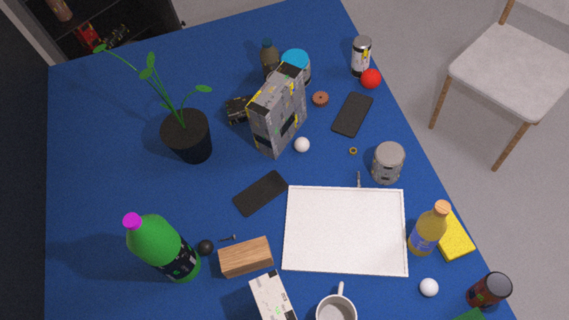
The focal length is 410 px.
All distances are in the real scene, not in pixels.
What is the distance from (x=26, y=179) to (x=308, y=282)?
0.791 meters

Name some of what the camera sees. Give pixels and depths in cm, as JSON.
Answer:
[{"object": "can", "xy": [360, 55], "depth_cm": 116.4}, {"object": "box", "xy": [237, 109], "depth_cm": 120.9}, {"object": "phone", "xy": [260, 193], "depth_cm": 108.5}, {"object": "bottle", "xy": [161, 247], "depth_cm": 79.9}]

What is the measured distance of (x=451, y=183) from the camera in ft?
6.707

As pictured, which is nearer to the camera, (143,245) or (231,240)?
(143,245)

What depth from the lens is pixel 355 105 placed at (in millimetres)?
1195

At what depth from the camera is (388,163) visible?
3.206 ft

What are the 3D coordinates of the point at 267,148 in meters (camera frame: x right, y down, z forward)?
(-0.047, -0.030, 1.106)

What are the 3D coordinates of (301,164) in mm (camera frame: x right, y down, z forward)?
(48, 11, 1126)

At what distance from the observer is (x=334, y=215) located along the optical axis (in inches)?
40.91

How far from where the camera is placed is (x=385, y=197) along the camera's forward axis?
3.446 ft

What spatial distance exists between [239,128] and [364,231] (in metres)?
0.470

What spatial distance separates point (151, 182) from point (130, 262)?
226 millimetres

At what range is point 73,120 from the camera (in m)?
1.284

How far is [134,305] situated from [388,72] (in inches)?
77.20

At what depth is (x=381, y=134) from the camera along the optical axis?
1.147 metres

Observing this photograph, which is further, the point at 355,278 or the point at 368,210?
the point at 368,210

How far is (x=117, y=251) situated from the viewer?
3.453 ft

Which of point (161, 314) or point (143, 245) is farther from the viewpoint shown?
point (161, 314)
